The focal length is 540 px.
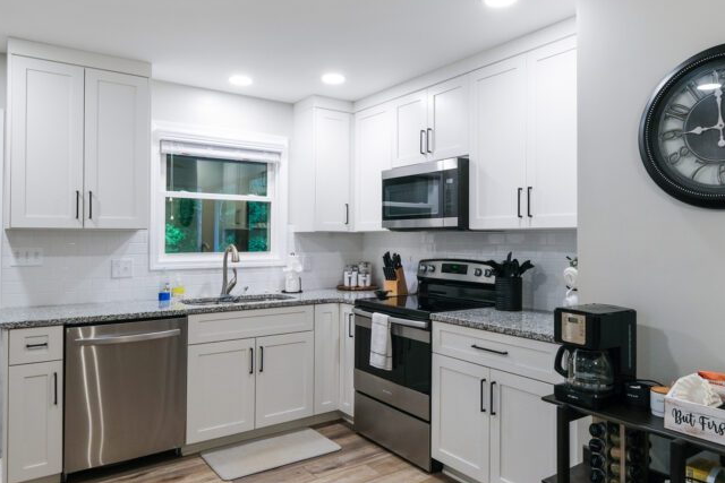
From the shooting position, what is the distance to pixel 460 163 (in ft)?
10.8

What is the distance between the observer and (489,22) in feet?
9.23

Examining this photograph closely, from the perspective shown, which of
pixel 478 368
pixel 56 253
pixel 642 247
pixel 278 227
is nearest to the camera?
pixel 642 247

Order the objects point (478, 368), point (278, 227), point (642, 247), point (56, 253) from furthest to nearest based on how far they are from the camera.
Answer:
1. point (278, 227)
2. point (56, 253)
3. point (478, 368)
4. point (642, 247)

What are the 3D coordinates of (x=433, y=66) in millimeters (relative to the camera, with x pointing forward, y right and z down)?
(3545, 468, -1155)

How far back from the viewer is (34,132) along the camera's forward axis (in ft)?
10.6

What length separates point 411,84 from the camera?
3.80m

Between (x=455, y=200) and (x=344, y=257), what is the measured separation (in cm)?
168

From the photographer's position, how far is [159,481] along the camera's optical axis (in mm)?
3115

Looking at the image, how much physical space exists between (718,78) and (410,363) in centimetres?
213

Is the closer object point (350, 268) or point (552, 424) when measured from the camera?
point (552, 424)

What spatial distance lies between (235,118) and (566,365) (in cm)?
316

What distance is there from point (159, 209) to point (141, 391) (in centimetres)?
136

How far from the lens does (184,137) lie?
4027 mm

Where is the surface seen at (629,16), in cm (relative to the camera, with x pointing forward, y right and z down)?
(213, 107, -90)

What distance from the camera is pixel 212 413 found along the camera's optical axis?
347 cm

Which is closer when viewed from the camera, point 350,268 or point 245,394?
point 245,394

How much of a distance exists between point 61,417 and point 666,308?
9.89 feet

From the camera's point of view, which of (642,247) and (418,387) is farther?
(418,387)

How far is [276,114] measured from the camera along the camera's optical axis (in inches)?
176

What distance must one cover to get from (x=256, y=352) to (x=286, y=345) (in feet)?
0.73

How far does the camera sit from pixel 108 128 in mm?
3444

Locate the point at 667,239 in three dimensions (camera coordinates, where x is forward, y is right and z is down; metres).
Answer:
(2.03, 1.15, -0.01)
